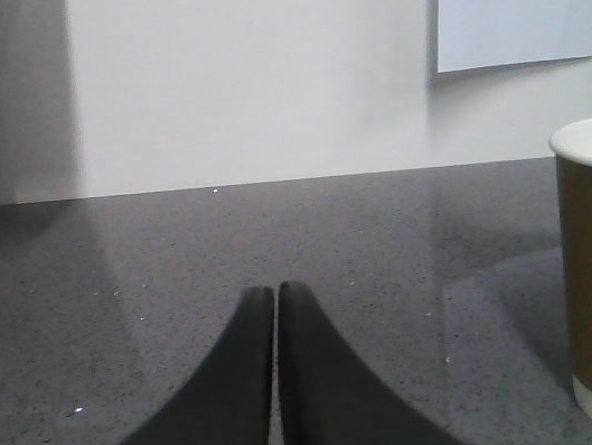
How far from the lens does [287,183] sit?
26.01 inches

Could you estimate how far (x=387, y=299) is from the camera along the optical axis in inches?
15.37

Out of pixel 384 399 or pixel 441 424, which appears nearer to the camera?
pixel 384 399

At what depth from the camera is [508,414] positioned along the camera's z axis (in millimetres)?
283

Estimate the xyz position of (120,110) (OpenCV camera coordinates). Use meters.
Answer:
(-0.211, -0.135, 0.649)

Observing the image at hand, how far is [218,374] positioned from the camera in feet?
0.269

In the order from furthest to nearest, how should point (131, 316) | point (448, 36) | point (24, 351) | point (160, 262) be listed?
point (448, 36) > point (160, 262) > point (131, 316) > point (24, 351)

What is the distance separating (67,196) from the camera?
68.7 cm

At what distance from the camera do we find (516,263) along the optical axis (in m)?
0.425

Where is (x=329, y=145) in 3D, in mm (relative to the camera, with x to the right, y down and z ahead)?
(42, -93, 662)

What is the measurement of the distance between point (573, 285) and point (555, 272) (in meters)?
0.150

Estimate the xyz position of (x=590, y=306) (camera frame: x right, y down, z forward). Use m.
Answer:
(0.132, 0.037, 0.259)

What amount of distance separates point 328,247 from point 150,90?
1.026ft

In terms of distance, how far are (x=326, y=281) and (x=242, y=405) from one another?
35.0 centimetres

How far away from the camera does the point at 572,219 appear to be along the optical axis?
0.254 metres

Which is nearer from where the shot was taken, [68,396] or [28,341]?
[68,396]

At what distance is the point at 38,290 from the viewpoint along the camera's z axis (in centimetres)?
45.1

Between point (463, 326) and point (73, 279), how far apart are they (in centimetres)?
31.4

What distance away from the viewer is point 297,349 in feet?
0.297

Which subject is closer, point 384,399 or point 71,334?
point 384,399

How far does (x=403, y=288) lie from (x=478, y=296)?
5.0 cm

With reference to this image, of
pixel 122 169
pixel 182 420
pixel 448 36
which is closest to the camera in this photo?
pixel 182 420

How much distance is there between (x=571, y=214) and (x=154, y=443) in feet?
0.777
